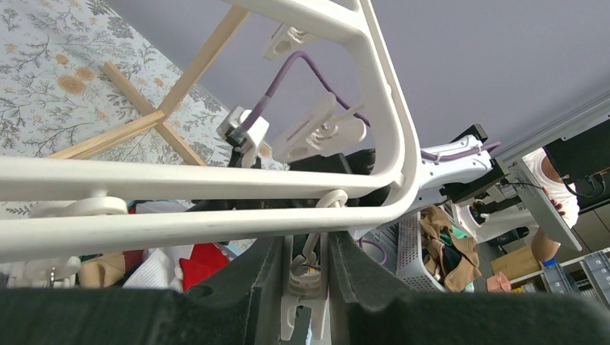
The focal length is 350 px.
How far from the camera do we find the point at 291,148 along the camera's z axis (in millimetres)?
193

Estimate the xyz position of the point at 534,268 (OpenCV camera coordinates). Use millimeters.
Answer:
(2598, 1081, 3822)

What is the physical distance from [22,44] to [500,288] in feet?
13.55

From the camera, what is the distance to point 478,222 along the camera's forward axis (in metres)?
1.53

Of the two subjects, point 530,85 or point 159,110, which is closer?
point 159,110

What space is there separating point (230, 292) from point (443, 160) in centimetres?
45.4

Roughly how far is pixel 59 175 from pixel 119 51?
75.5 centimetres

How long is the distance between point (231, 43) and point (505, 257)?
4535mm

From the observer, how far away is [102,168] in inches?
2.90

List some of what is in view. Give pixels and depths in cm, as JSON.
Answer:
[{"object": "white dangling clip", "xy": [307, 290], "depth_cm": 13.1}]

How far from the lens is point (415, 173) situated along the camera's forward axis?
142 millimetres

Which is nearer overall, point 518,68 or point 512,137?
point 518,68

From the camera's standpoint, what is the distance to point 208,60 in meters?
0.56

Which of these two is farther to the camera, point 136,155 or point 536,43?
point 536,43

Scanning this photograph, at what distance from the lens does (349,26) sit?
6.51 inches

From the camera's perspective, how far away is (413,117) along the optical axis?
82.7 centimetres

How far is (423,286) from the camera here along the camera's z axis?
7.5cm

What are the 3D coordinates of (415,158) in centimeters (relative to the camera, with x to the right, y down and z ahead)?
(4.7, -0.6, 14.8)
